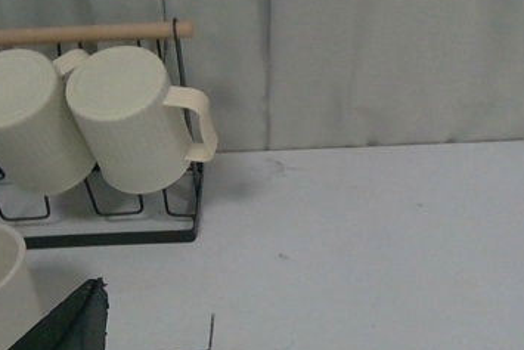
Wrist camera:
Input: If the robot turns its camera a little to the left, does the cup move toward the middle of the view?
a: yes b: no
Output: a
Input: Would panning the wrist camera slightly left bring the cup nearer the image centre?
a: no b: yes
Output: b
